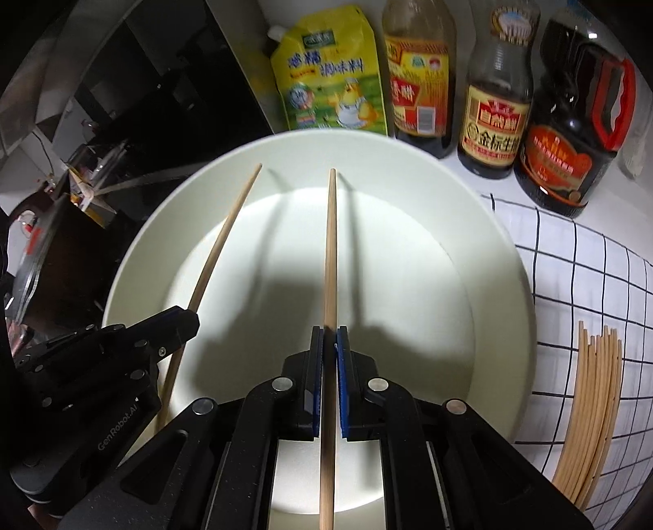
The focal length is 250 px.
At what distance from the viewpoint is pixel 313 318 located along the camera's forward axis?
0.547 ft

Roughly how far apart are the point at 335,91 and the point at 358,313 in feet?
0.792

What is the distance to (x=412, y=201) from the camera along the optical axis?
166mm

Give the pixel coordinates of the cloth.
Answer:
[579, 261]

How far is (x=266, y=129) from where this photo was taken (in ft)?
0.825

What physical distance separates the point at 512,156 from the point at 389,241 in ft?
0.544

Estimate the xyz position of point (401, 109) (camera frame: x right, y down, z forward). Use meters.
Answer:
(0.070, -0.161, 0.193)

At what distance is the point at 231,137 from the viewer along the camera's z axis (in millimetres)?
272

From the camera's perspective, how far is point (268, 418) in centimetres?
6.0

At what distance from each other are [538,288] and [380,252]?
0.466ft

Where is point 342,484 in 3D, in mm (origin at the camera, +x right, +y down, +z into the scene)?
(9, 127, 115)

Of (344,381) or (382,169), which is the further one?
(382,169)

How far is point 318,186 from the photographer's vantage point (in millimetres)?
210

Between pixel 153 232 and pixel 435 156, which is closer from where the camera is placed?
pixel 153 232

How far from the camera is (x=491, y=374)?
10.5cm

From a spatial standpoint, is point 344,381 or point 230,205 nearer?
point 344,381

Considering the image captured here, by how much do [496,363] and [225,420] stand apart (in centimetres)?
12.6

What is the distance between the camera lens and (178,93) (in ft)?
1.467
